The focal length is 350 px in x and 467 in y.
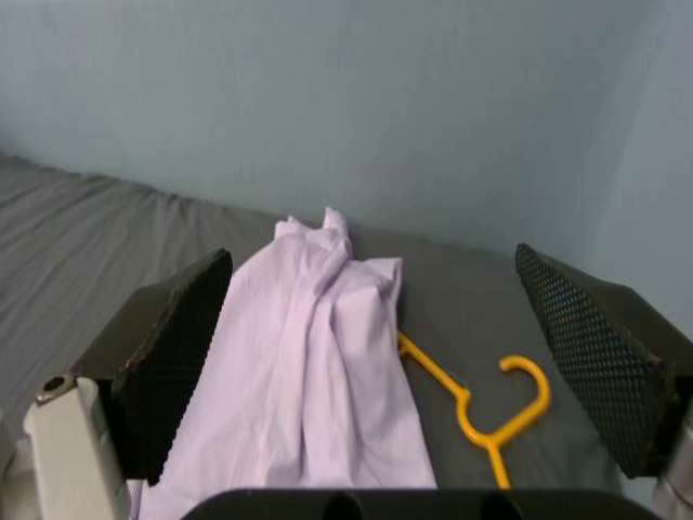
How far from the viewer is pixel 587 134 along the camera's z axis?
1.596 feet

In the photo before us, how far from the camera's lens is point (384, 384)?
355mm

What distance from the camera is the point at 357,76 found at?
1.921 ft

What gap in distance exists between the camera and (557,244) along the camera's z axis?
57.8 centimetres

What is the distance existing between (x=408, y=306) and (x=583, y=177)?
293 mm

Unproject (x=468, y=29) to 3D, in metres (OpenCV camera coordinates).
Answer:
(0.177, -0.244, 0.488)

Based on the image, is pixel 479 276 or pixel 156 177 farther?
pixel 156 177

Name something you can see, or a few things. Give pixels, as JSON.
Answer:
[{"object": "yellow-orange hanger", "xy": [492, 441]}]

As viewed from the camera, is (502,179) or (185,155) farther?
(185,155)

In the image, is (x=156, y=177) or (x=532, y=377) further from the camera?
(x=156, y=177)

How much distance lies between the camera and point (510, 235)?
0.604m

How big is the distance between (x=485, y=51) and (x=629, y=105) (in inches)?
7.48

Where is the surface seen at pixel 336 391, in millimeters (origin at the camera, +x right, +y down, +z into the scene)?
(-6, 95, 345)

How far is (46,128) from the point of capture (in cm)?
103.3

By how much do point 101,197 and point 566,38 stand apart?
1.014m

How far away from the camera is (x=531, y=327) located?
1.597 ft

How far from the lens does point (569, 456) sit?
370 mm

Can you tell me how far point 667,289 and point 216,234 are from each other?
72.0cm
